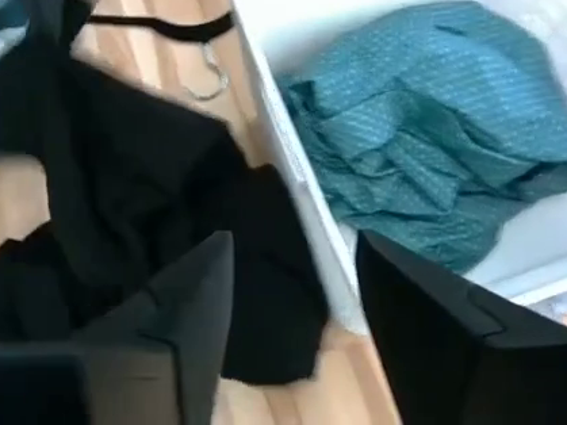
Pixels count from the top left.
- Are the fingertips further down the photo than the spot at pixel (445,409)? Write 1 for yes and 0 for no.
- 0.
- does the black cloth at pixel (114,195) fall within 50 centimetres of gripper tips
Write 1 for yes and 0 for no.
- 1
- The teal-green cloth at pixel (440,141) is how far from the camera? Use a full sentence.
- The teal-green cloth at pixel (440,141) sits 39.6 centimetres from the camera.
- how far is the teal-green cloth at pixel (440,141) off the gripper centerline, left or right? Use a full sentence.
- The lateral move that lines the hand up with the teal-green cloth at pixel (440,141) is 14.9 centimetres to the right.
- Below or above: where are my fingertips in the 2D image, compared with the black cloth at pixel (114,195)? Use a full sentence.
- The fingertips appear below the black cloth at pixel (114,195) in the 2D image.
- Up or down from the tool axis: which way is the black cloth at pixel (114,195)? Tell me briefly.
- It's down in the gripper's frame.
